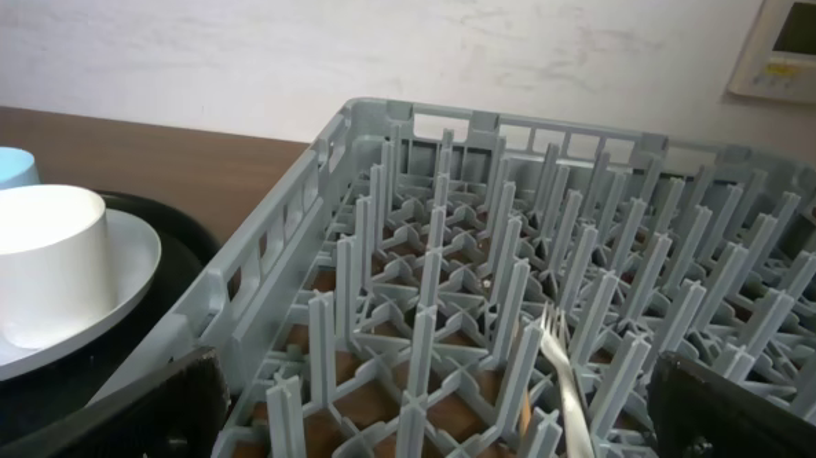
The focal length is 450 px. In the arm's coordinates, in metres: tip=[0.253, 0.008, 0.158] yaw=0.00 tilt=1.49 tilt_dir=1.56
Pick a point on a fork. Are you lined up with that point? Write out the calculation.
Fork: pixel (552, 319)
Spot straight below the gripper: below the image
Error right in the image ≈ 0.101 m
Error up in the image ≈ 0.188 m
Image right, in the arm's axes = (cos(yaw), sin(yaw)) = (cos(0.00), sin(0.00)) = (1.000, 0.000)
Image up, in the arm's axes = (-sin(yaw), cos(yaw)) = (0.000, 1.000)
Move = error right × image right + error up × image up = 0.101 × (1.000, 0.000) + 0.188 × (0.000, 1.000) = (0.101, 0.188) m
Target = tip + move = (0.253, 0.008) + (0.101, 0.188) = (0.354, 0.196) m
Length of the move = √(0.101² + 0.188²) = 0.213 m
Lined up (within 0.02 m)? 0.213 ≥ 0.02, so no
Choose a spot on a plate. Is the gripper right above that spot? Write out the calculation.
Plate: pixel (135, 246)
Spot straight below the gripper: below the image
Error right in the image ≈ -0.233 m
Error up in the image ≈ 0.232 m
Image right, in the arm's axes = (cos(yaw), sin(yaw)) = (cos(0.00), sin(0.00)) = (1.000, 0.000)
Image up, in the arm's axes = (-sin(yaw), cos(yaw)) = (0.000, 1.000)
Move = error right × image right + error up × image up = -0.233 × (1.000, 0.000) + 0.232 × (0.000, 1.000) = (-0.233, 0.232) m
Target = tip + move = (0.253, 0.008) + (-0.233, 0.232) = (0.020, 0.240) m
Length of the move = √((-0.233)² + 0.232²) = 0.329 m
Lined up (within 0.02 m)? 0.329 ≥ 0.02, so no
